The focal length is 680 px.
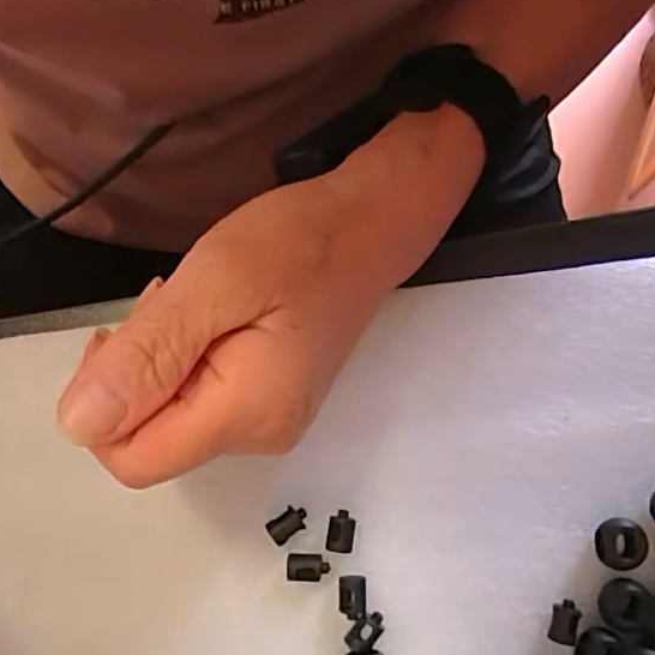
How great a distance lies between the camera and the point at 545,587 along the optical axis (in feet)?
0.762

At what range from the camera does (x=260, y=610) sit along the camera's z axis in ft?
0.775

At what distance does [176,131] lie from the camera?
1.149 ft

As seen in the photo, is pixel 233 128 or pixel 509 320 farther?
pixel 233 128

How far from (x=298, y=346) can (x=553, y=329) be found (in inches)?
4.52

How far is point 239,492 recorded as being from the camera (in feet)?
0.806

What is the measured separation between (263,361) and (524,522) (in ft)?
0.397

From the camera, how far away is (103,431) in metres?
0.179

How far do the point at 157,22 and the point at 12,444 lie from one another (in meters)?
0.164

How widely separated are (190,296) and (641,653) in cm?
18.3

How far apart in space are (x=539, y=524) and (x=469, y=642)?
4.8cm

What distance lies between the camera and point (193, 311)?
183 mm

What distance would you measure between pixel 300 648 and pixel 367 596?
0.029 meters

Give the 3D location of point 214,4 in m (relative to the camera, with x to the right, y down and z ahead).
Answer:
(-0.039, -0.113, 0.254)

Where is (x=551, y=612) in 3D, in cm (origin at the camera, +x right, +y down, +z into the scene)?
(7.9, 10.0, 23.0)

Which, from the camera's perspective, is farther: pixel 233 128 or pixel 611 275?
pixel 233 128

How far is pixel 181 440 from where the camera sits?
182 mm

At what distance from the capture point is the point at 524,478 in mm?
243

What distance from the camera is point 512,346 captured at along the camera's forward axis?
25.4 cm

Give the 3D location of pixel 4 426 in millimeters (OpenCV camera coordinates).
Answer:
(-121, 38, 263)
